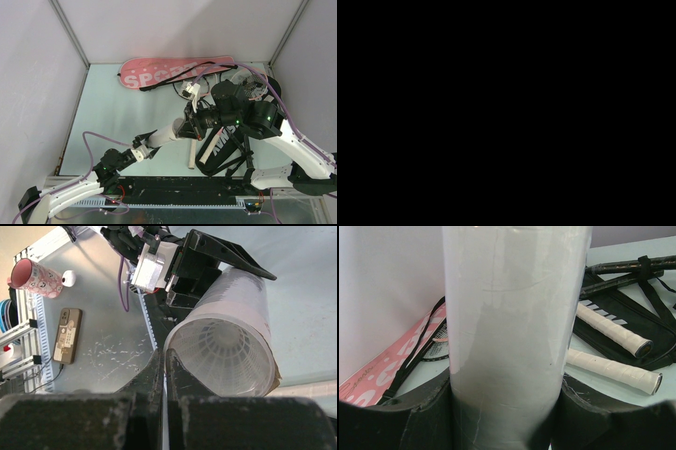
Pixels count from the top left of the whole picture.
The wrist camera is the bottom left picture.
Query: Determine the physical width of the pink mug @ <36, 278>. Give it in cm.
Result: 8.3 centimeters
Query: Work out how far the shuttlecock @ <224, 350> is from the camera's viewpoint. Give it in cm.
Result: 18.4 centimeters
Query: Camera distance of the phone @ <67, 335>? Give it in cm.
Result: 67.3 centimeters
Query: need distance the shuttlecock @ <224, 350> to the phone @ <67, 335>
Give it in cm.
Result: 59.2 centimeters
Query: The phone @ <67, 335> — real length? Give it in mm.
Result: 160 millimeters
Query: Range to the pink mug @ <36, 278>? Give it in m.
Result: 0.640 meters
